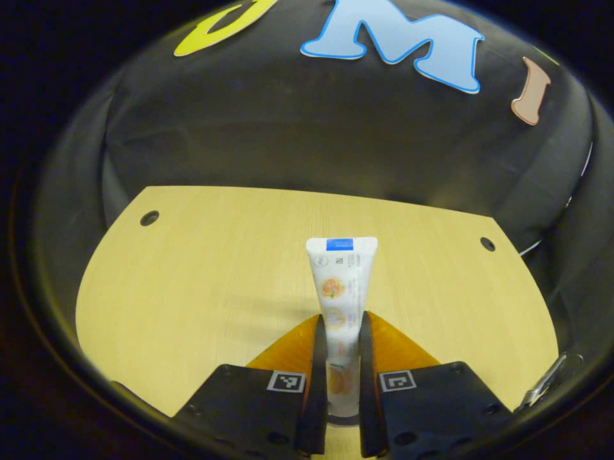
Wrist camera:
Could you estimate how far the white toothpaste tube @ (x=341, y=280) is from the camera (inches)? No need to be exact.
approximately 4in

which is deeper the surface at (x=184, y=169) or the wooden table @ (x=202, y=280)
the surface at (x=184, y=169)

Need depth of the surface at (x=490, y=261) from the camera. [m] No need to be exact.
approximately 0.38m

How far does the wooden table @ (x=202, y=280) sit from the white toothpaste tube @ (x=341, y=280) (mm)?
approximately 302mm

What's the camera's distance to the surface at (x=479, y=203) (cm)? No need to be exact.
approximately 49cm

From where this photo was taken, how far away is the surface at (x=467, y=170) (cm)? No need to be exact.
approximately 43cm

